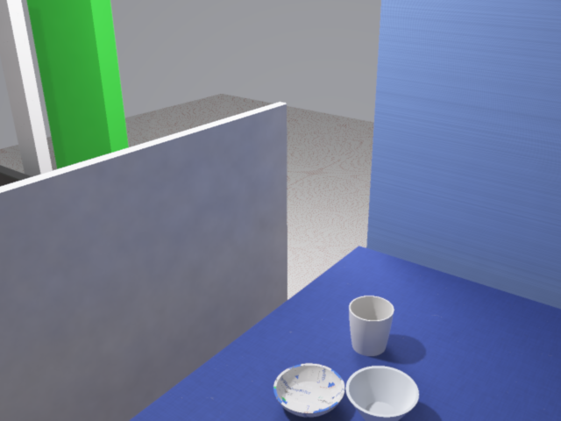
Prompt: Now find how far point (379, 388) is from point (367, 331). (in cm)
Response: 10.4

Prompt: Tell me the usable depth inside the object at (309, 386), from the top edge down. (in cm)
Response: 2.1

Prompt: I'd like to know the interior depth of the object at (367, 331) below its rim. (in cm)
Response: 7.5

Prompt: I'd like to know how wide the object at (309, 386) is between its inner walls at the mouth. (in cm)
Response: 9.8

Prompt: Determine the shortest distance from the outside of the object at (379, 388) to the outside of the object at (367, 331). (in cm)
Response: 8.0

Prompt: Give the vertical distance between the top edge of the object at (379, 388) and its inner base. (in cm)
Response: 4.3

